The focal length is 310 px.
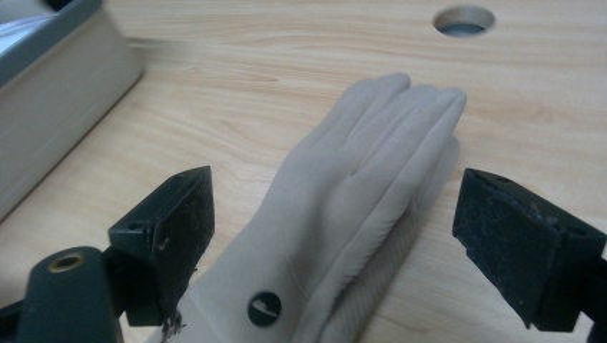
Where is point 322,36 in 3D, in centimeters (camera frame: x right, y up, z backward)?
(2.0, 13.4, -30.9)

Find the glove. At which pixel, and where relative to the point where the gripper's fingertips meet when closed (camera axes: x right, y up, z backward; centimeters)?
[344, 193], offset (1.3, -0.5, -5.2)

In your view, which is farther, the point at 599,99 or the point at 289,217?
the point at 599,99

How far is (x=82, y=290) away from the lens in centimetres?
5.3

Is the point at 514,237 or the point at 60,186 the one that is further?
the point at 60,186

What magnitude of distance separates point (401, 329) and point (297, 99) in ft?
0.608

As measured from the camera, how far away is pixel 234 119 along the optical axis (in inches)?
10.46

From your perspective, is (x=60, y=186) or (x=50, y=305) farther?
(x=60, y=186)

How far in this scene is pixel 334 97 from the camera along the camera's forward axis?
25.4 centimetres

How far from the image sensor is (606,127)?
0.187 meters

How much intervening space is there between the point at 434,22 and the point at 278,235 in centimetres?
25.2

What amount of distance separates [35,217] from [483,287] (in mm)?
320

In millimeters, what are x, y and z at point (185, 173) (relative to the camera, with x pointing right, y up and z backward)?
(-34, -1, -90)

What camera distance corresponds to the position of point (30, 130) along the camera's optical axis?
9.94 inches

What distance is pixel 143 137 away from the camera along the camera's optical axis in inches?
10.91

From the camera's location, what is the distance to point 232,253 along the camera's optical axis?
14.4 centimetres

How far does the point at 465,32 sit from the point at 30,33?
13.93 inches

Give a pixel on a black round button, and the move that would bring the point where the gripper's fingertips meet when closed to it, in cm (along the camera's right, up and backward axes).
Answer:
(264, 307), offset (-2.6, -5.4, -2.4)

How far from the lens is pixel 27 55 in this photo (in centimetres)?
23.6
